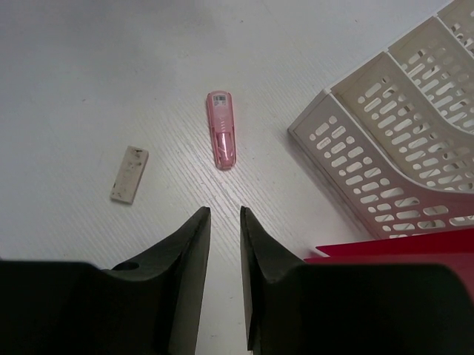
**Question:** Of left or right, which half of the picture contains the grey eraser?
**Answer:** left

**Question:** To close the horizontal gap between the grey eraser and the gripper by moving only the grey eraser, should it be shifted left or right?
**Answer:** right

